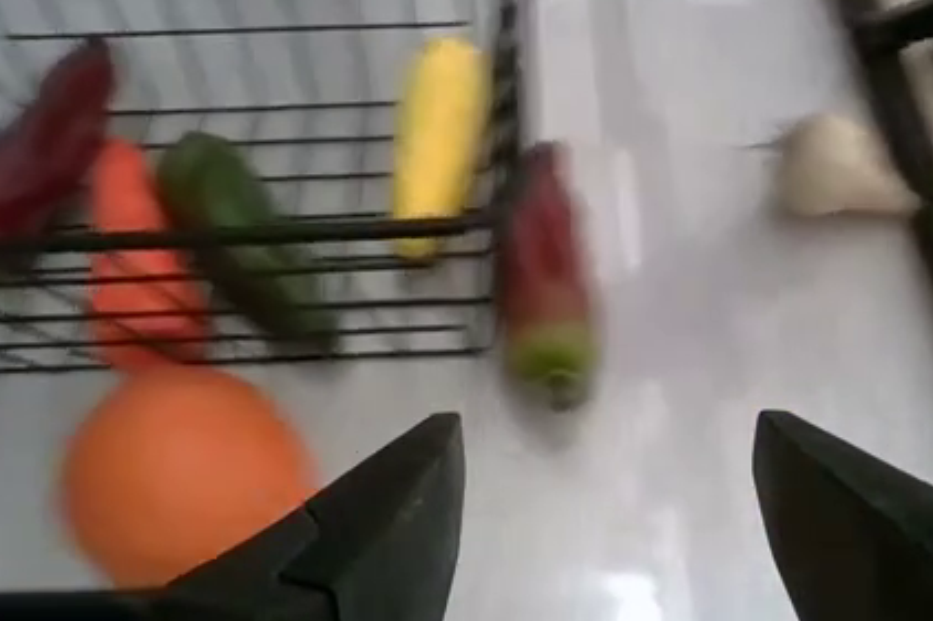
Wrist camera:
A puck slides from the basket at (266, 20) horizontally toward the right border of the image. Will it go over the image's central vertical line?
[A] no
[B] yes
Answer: [B]
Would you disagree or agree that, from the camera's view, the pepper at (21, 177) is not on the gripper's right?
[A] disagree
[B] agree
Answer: [B]
